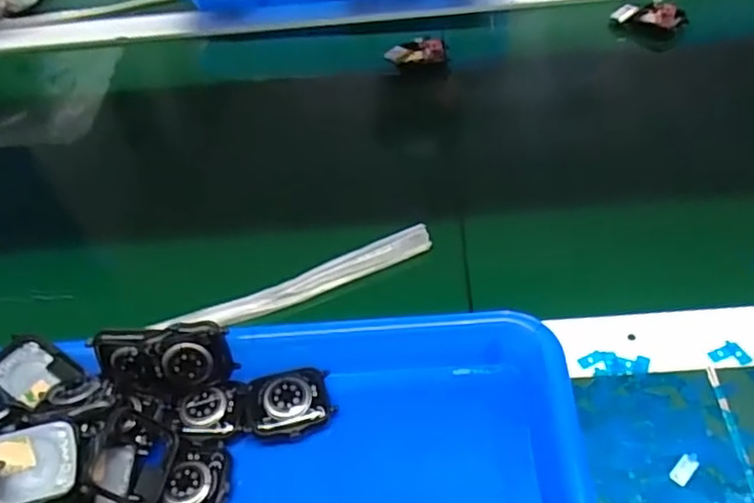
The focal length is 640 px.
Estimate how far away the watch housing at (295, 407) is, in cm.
34.4
